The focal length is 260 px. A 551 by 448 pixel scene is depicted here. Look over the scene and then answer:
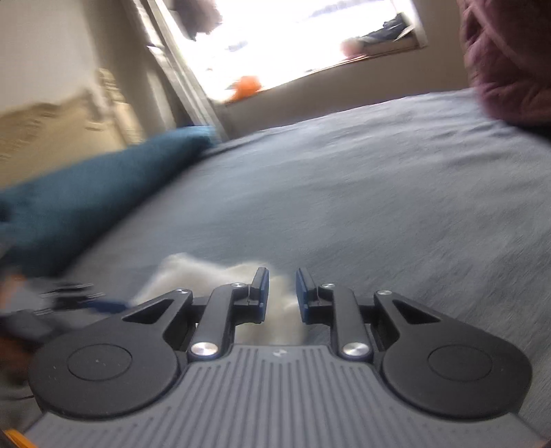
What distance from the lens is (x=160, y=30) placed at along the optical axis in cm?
152.1

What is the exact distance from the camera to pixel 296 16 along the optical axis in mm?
1646

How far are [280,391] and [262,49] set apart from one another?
2410 millimetres

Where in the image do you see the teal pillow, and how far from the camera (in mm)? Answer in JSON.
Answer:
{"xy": [90, 186], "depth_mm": 679}

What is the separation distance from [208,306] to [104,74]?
2.048 m

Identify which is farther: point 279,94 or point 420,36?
point 279,94

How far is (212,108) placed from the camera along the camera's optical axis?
5.791 feet

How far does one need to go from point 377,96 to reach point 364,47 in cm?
44.5

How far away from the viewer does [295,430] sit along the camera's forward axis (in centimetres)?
3.4

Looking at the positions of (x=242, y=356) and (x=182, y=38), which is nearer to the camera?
(x=242, y=356)

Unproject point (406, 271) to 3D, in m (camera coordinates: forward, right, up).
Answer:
(0.190, 0.102, -0.044)

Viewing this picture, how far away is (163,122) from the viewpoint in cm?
164.3

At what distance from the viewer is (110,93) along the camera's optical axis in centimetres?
135.3

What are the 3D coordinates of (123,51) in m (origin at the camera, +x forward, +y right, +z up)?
(1.426, -1.262, 1.322)

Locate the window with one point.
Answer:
[310, 38]

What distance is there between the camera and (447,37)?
0.930 meters

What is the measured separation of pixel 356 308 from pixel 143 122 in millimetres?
1959

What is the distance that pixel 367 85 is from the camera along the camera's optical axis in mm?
1301

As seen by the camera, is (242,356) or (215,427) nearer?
(215,427)
